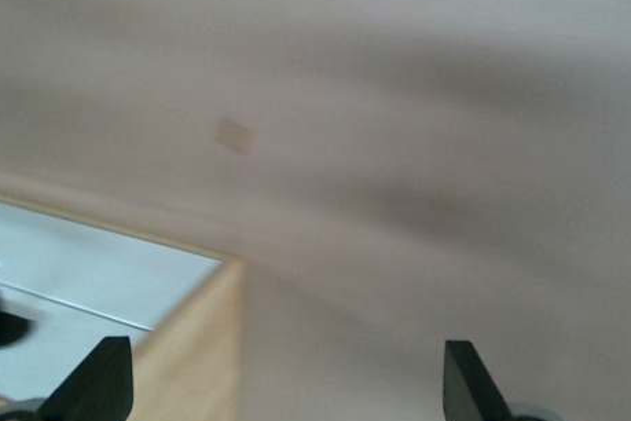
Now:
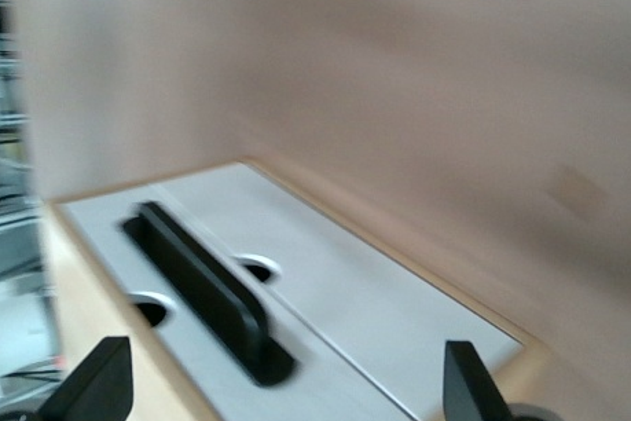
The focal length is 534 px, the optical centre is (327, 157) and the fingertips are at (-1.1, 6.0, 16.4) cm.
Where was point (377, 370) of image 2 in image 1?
[108, 308]
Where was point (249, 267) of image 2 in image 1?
out of view
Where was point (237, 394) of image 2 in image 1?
out of view
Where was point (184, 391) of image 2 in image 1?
out of view
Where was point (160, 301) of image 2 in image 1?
out of view
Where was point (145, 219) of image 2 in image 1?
out of view
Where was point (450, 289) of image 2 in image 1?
[158, 238]
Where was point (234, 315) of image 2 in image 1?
out of view
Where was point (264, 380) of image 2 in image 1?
[1, 343]
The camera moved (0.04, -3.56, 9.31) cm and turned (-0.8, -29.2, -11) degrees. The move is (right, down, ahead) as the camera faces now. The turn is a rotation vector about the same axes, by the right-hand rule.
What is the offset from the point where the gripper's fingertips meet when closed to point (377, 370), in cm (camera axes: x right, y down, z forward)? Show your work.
Same point in image 1: (108, 308)
Lens distortion: small
Corrected for the turn = (108, 308) rotated by (0.8, 29.2, 11) degrees = (369, 273)
Shift in y = 273 - 370 = -97 px
Pixels from centre = 273 - 157 = 116 px
Depth = (focal length * move down - pixels from centre * move ahead) / shift = (534 * (-3.56) - 116 * 9.31) / (-97) = (-1901.04 - 1079.96) / (-97) = -2981 / (-97) = 30.7 cm
Right of the camera = (x - centre x) * depth / focal length = (377 - 327) * 30.7 / 534 = 2.9 cm
Down from the camera = (y - centre y) * depth / focal length = (370 - 157) * 30.7 / 534 = 12.2 cm
From the fingertips = (right, down, depth) - fingertips = (2.9, 12.2, 30.7) - (-1.1, 6.0, 16.4) = (4.0, 6.2, 14.3) cm
If I closed now, would that point be between the fingertips? no
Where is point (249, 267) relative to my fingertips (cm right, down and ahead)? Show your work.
Same point in image 1: out of view, so can't triangulate
Estimated depth ~ 39.1 cm
Right of the camera = (x - centre x) * depth / focal length = (249 - 327) * 39.1 / 534 = -5.7 cm
Down from the camera = (y - centre y) * depth / focal length = (267 - 157) * 39.1 / 534 = 8.1 cm
From the fingertips = (right, down, depth) - fingertips = (-5.7, 8.1, 39.1) - (-1.1, 6.0, 16.4) = (-4.6, 2.1, 22.7) cm
If I closed now, would that point be between the fingertips? no
